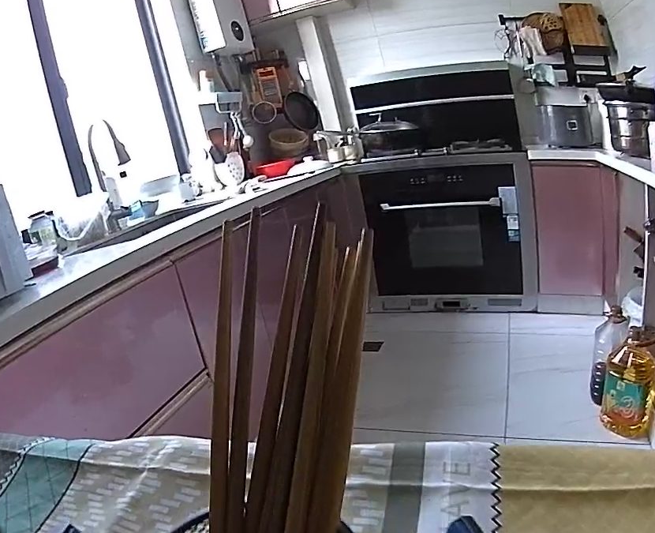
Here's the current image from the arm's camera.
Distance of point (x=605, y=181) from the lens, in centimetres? 187.4 cm.
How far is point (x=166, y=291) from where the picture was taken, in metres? 1.113 m.
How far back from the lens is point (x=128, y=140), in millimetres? 2030 mm.
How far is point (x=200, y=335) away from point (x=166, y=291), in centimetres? 17.5 cm.
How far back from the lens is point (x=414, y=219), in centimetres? 231.7 cm.
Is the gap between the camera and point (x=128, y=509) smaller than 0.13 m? No.
